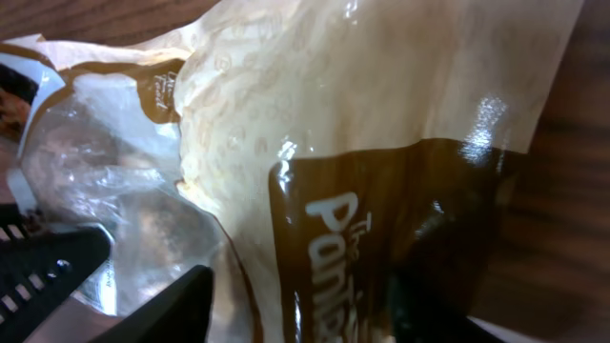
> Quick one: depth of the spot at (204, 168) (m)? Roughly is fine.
The camera is 0.10 metres from the spot at (204, 168).
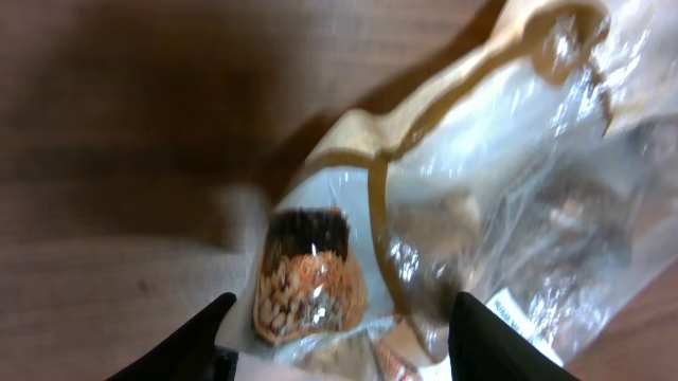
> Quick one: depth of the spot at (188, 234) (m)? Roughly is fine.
The camera is 0.10 metres from the spot at (188, 234).
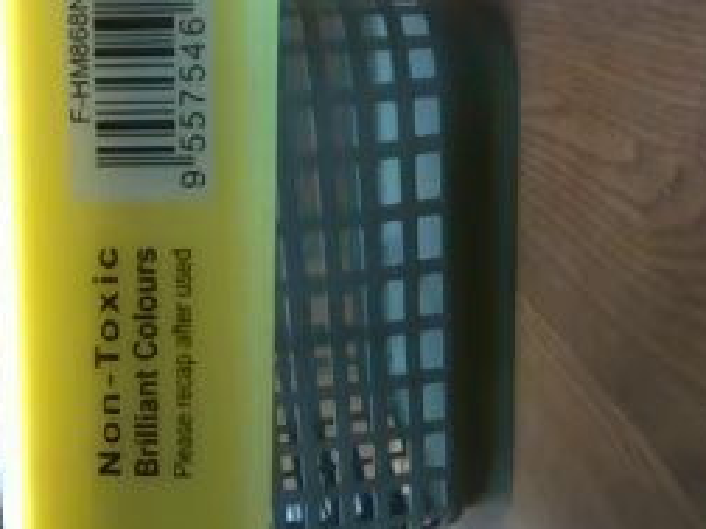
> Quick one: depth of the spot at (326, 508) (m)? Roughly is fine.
The camera is 0.63 metres from the spot at (326, 508).
